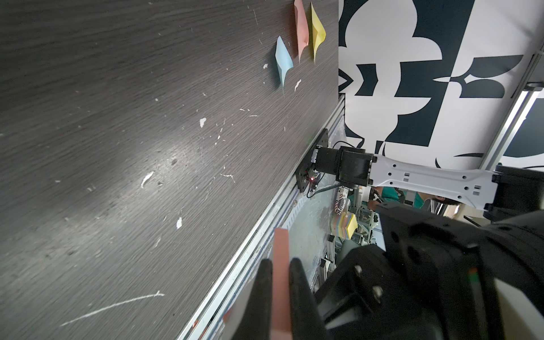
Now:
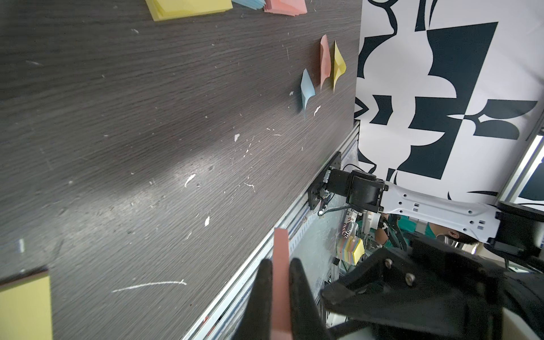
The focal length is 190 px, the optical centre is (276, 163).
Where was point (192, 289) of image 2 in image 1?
[173, 298]
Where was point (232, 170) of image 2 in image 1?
[202, 162]
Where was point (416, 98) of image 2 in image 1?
[402, 63]
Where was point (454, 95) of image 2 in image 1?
[439, 57]
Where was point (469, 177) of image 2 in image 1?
[455, 141]
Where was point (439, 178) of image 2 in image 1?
[427, 145]
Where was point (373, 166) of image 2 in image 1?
[361, 140]
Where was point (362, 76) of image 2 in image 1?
[344, 44]
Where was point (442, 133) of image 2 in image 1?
[428, 99]
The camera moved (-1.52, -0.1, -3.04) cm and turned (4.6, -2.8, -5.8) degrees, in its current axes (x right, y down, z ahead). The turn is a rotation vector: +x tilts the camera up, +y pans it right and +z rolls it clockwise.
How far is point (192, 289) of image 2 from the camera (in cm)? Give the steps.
In image 1: (173, 298)
Lens distortion: small, but non-square pixels can throw off triangulation
Depth by eye ≈ 23.8 cm
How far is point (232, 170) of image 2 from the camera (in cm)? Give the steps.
In image 1: (202, 162)
Lens distortion: small
Without the rotation = (202, 162) rotated by (-4.6, 2.8, 5.8) degrees = (212, 170)
Shift in x = 212 − 232 = -20 px
Pixels from centre = 212 − 276 = -64 px
Depth = (focal length × move right − pixels from centre × move ahead) / shift = (190 × (-1.52) − (-64) × (-3.04)) / (-20) = (-288.8 − 194.56) / (-20) = -483.36 / (-20) = 24.2 cm
